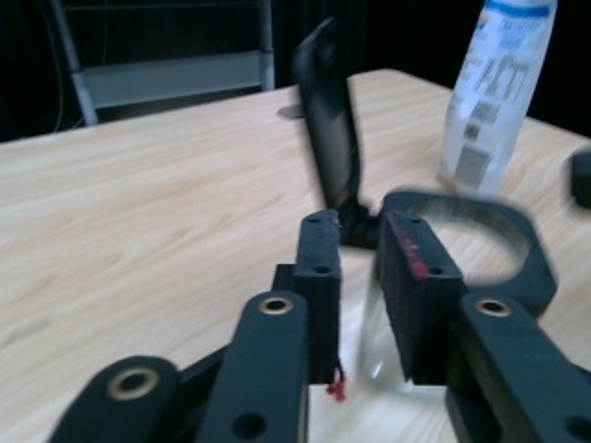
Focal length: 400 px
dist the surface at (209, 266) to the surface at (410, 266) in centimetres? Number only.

21.9

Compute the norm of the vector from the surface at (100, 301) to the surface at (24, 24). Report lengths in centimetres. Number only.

165.7

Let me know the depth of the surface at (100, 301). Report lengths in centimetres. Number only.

25.3

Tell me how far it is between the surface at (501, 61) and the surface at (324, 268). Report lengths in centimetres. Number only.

29.9

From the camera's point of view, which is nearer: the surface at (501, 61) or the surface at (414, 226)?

surface at (414, 226)

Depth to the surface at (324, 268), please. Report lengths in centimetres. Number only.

7.7

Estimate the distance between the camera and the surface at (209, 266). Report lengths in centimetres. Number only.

27.9

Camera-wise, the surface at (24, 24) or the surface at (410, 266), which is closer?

surface at (410, 266)

